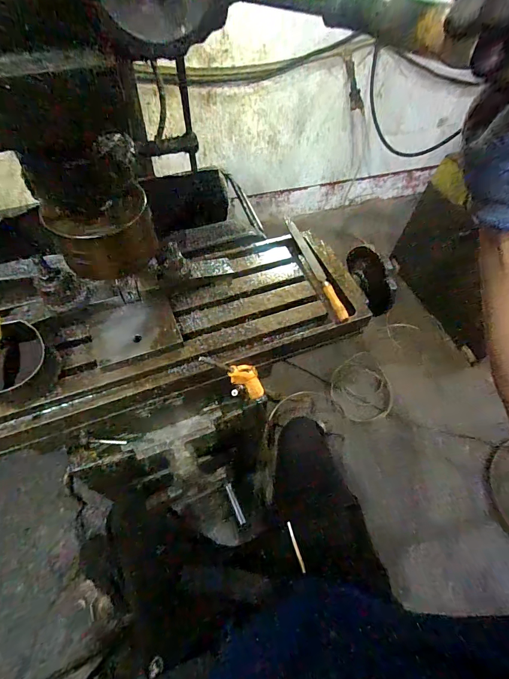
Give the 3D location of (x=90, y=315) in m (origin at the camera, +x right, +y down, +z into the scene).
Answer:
(-0.260, -0.037, 0.532)

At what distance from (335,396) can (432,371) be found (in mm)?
403

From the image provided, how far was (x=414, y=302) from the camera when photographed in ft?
4.483

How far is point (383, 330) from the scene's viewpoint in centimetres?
149.0

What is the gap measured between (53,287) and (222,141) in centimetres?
139.0

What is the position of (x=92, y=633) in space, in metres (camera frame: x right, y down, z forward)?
(-0.400, 0.726, 0.831)

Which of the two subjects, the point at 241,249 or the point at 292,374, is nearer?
the point at 241,249

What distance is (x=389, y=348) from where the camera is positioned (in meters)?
1.479

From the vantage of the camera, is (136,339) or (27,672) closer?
(136,339)

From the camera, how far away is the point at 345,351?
5.178 ft

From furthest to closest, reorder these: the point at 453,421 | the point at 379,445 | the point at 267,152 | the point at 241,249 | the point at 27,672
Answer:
1. the point at 267,152
2. the point at 379,445
3. the point at 453,421
4. the point at 27,672
5. the point at 241,249

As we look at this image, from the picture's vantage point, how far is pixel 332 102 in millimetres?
1564

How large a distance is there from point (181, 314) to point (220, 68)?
128.2cm

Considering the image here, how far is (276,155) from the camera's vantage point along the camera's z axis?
1728mm

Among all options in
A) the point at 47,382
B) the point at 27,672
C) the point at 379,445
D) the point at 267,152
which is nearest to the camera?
the point at 47,382

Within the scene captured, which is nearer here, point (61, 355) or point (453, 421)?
point (61, 355)

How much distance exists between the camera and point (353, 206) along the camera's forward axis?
2.223 metres

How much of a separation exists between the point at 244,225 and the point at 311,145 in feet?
4.421

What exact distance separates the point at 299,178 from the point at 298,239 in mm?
1401

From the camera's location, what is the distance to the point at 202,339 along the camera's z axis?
0.546 meters

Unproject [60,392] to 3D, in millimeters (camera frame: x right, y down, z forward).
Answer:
(-287, 78, 497)

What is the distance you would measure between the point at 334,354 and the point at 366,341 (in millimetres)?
157

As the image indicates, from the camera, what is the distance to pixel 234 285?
61.6cm
